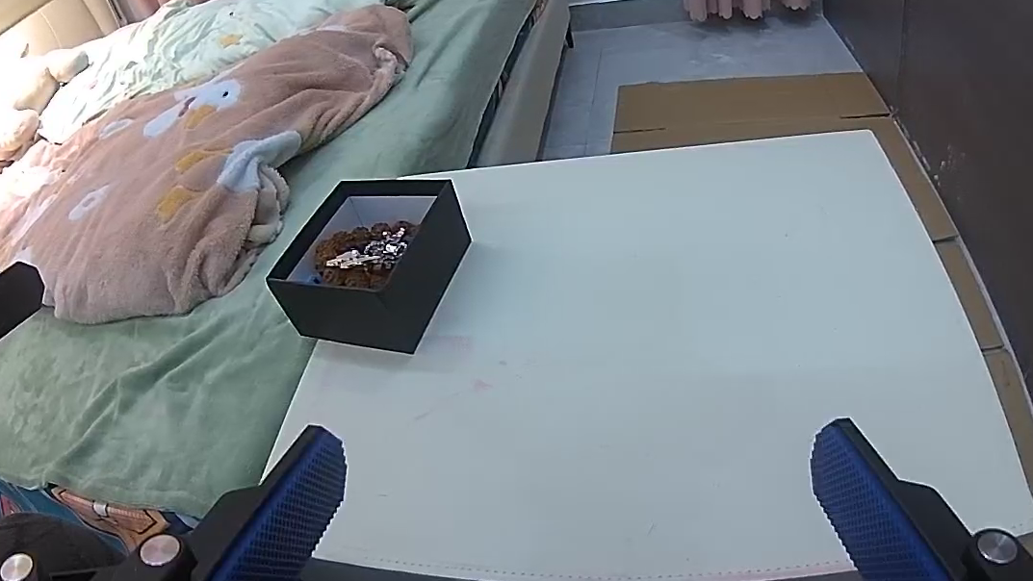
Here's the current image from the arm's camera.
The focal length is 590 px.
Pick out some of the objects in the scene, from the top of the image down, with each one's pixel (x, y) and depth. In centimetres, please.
1. flattened cardboard: [649, 116]; 145.5 cm
2. flattened cardboard: [970, 294]; 85.6 cm
3. black box: [395, 316]; 36.8 cm

